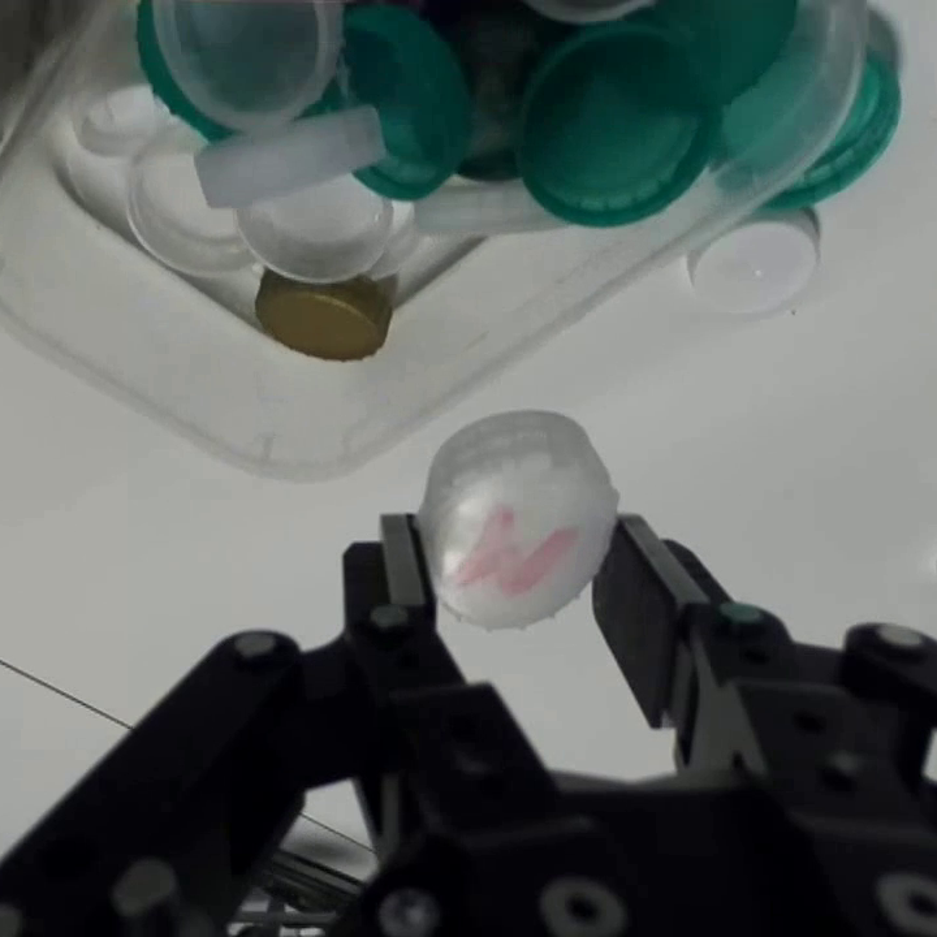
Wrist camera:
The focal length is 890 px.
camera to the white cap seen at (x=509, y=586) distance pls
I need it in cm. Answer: From where the picture was taken, the white cap seen at (x=509, y=586) is about 16.5 centimetres away.
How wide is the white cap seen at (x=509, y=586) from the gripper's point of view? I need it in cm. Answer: The width of the white cap seen at (x=509, y=586) is 3.6 centimetres.
